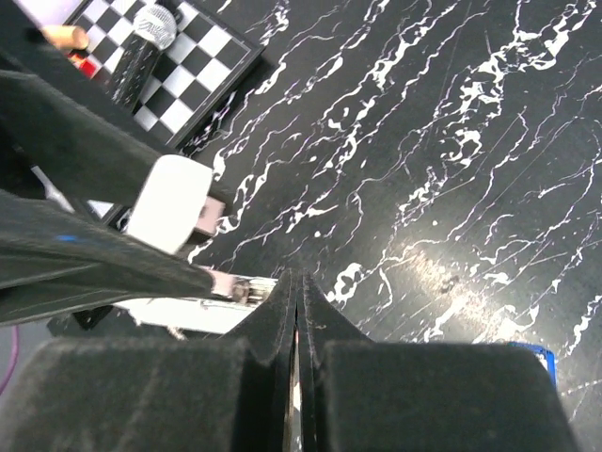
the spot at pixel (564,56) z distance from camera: 387 mm
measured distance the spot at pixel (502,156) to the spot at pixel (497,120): 42 mm
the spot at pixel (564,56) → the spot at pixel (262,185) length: 356 mm
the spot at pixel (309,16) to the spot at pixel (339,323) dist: 490 mm
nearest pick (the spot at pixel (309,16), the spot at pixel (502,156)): The spot at pixel (502,156)
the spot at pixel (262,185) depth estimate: 446 mm
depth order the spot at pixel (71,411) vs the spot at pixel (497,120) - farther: The spot at pixel (497,120)
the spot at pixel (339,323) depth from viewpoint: 91 mm
